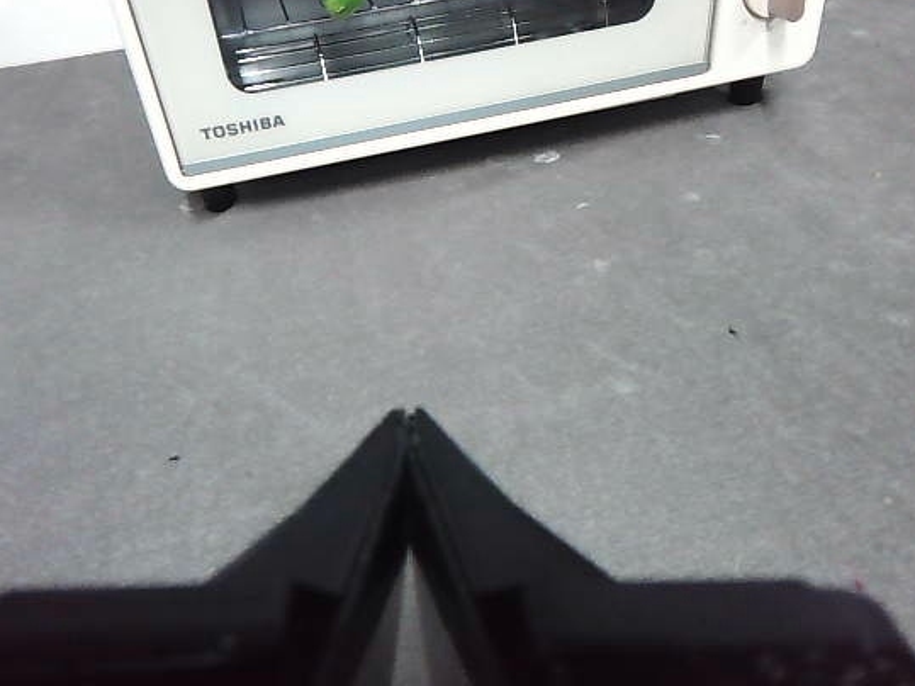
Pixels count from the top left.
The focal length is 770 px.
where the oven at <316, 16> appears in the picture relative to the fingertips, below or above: above
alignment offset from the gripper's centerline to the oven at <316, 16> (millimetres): left by 45; up by 60
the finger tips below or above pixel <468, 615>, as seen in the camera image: above
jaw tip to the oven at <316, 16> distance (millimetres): 298
